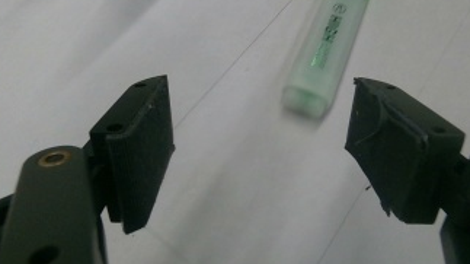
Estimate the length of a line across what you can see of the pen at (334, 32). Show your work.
Physical size: about 2.5 cm
Opposite edges: (310, 24), (354, 40)
Size in the image = sqrt((354 - 310)^2 + (40 - 24)^2) = 47 px
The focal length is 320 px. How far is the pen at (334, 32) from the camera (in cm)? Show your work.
Depth = focal length * physical size / size in the image = 320 * 2.5 / 47 = 17.0 cm
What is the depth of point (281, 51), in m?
0.180
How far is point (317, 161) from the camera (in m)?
0.156
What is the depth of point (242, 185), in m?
0.152
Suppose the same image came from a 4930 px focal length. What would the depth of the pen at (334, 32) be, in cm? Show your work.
Depth = focal length * physical size / size in the image = 4930 * 2.5 / 47 = 262.2 cm
